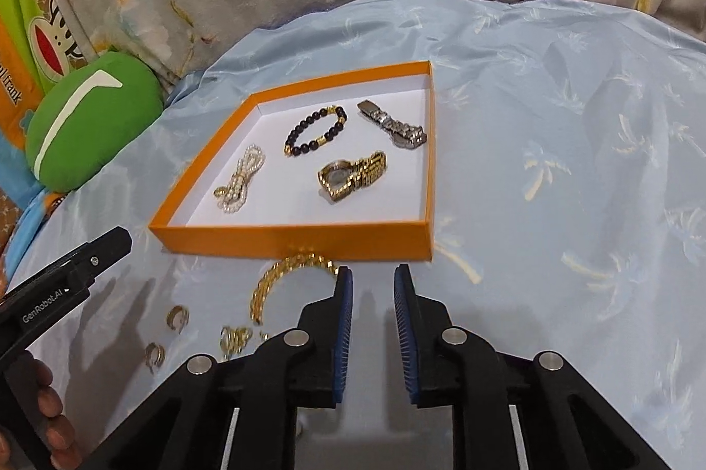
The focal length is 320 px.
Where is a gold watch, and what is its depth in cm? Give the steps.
Location: (352, 175)
Opposite edges: (321, 189), (385, 156)
Size in pixels = √((385 − 321)² + (189 − 156)²) = 72 px
Real size ≈ 5.0 cm
Distance = focal length × real size ÷ size in pixels = 320 × 5.0 ÷ 72 = 22.2 cm
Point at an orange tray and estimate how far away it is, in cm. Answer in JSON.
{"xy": [293, 238], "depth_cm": 16.9}
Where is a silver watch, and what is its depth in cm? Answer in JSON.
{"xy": [394, 124], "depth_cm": 25.5}
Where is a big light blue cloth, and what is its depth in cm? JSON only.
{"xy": [600, 173], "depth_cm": 17.2}
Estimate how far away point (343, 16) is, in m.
0.383
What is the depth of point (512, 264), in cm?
14.9
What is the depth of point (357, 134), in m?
0.270
